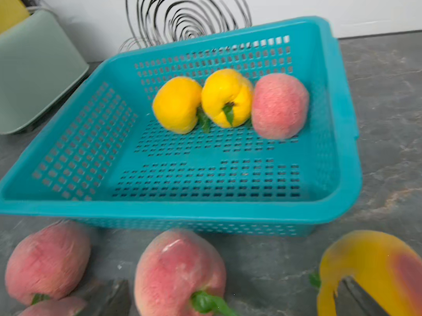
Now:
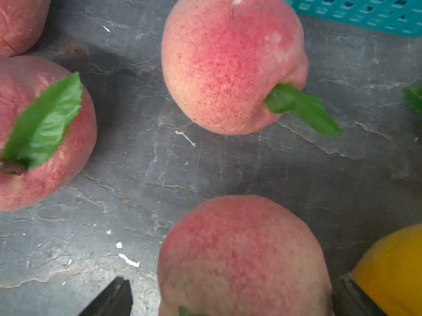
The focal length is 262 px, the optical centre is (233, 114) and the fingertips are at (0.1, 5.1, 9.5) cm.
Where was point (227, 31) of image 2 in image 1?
[157, 268]
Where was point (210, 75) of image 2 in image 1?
[150, 294]
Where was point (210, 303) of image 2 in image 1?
out of view
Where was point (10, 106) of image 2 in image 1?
out of view
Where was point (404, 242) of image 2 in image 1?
out of view
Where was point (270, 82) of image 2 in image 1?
[184, 293]
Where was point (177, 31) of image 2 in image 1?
[139, 270]
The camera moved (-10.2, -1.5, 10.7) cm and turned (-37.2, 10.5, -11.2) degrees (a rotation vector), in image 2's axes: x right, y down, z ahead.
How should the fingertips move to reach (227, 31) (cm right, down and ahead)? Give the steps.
In image 1: (157, 268)
Lens distortion: small
Corrected for the turn = (157, 268) rotated by (37.2, -10.5, 11.2) degrees = (102, 66)
Parallax in x = 102 - 227 = -125 px
Pixels from centre = 102 - 233 = -131 px
Depth = (focal length * move right - pixels from centre * move ahead) / parallax = (262 * (-10.2) - (-131) * 10.7) / (-125) = (-2672.4 - (-1401.7)) / (-125) = -1270.7 / (-125) = 10.2 cm
Right of the camera: about -0.2 cm
Down from the camera: about -3.0 cm
Offset = (right, down, depth) - fingertips = (-0.2, -3.0, 10.2) - (0.1, 5.1, 9.5) = (-0.3, -8.1, 0.7) cm
Is that point where the fingertips would close? no
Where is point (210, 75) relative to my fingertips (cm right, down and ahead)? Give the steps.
In image 1: (150, 294)
Lens distortion: small
Corrected for the turn = (150, 294) rotated by (37.2, -10.5, 11.2) degrees = (97, 86)
Parallax in x = 97 - 210 = -113 px
Pixels from centre = 97 - 233 = -136 px
Depth = (focal length * move right - pixels from centre * move ahead) / parallax = (262 * (-10.2) - (-136) * 10.7) / (-113) = (-2672.4 - (-1455.2)) / (-113) = -1217.2 / (-113) = 10.8 cm
Right of the camera = (x - centre x) * depth / focal length = (210 - 233) * 10.8 / 262 = -0.9 cm
Down from the camera = (y - centre y) * depth / focal length = (75 - 114) * 10.8 / 262 = -1.6 cm
Offset = (right, down, depth) - fingertips = (-0.9, -1.6, 10.8) - (0.1, 5.1, 9.5) = (-1.0, -6.7, 1.3) cm
Is that point where the fingertips would close? no
